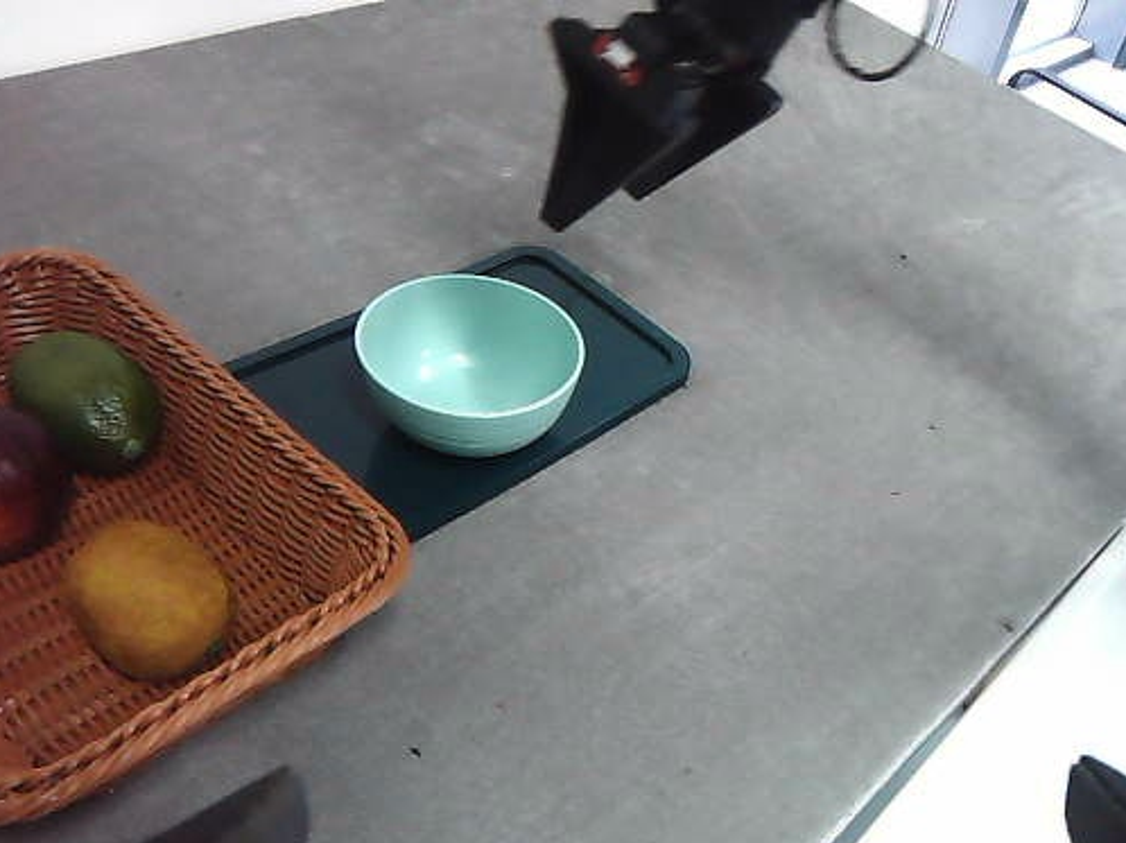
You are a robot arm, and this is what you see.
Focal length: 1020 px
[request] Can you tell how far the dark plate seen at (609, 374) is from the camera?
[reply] I'd estimate 646 millimeters.
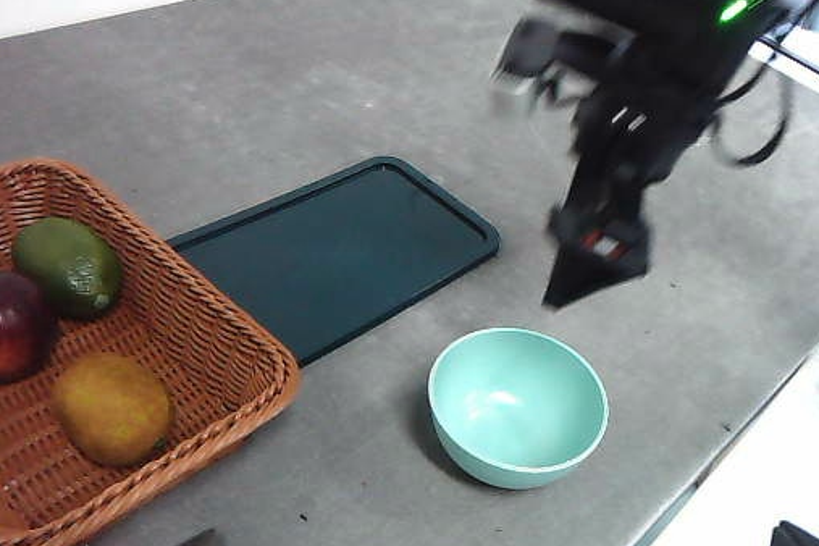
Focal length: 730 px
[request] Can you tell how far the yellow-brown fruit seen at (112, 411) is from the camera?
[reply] I'd estimate 419 millimeters.
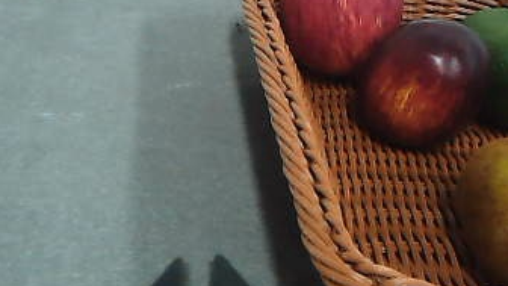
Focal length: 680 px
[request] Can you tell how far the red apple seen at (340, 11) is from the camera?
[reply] I'd estimate 368 millimeters.
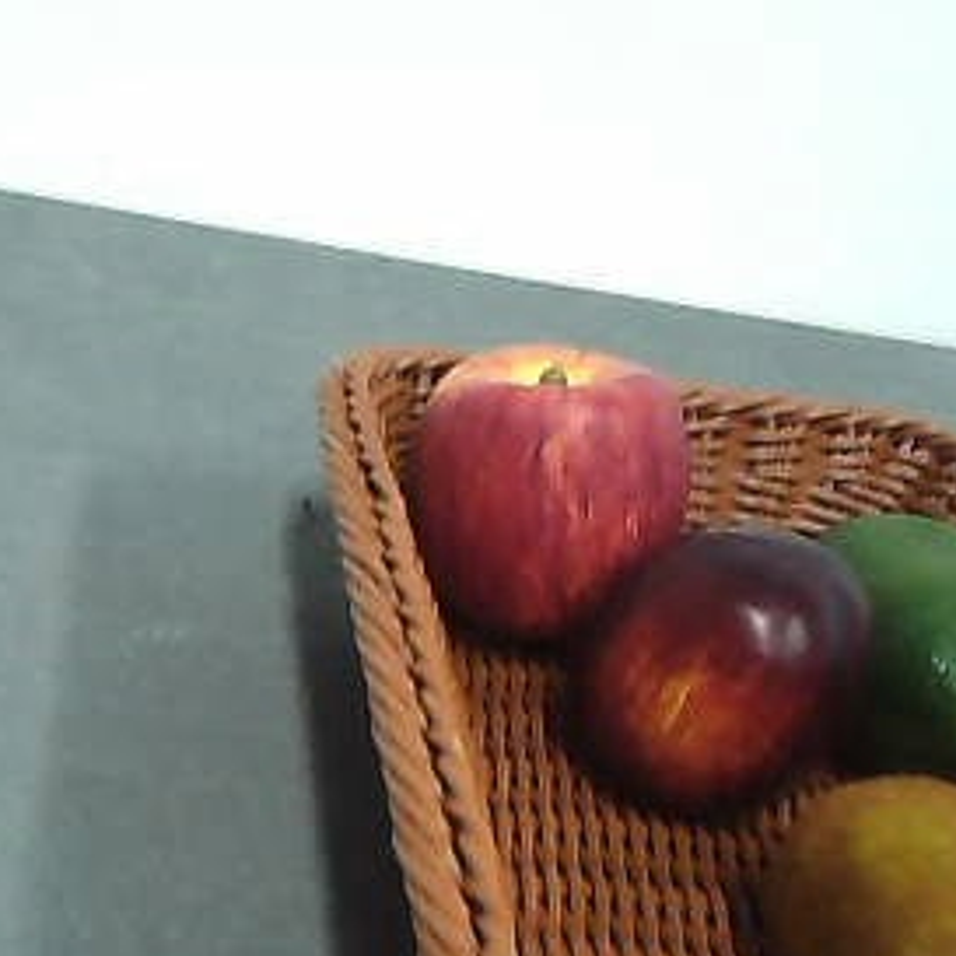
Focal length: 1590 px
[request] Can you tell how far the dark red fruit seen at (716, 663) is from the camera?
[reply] I'd estimate 330 millimeters.
